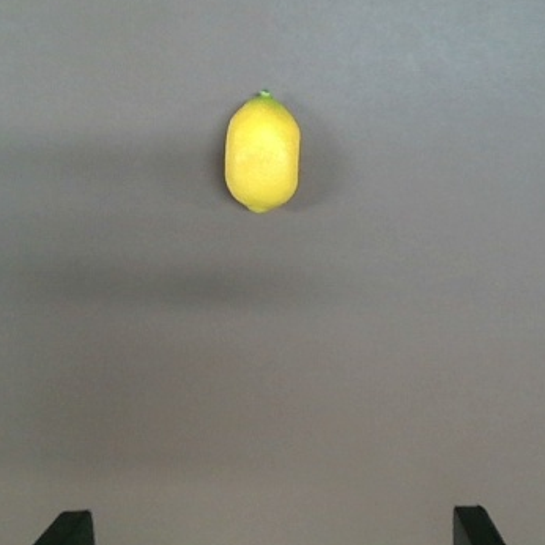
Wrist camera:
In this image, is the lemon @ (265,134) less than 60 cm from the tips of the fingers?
yes
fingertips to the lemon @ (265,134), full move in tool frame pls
left by 2.4 cm, up by 14.4 cm, forward by 30.9 cm
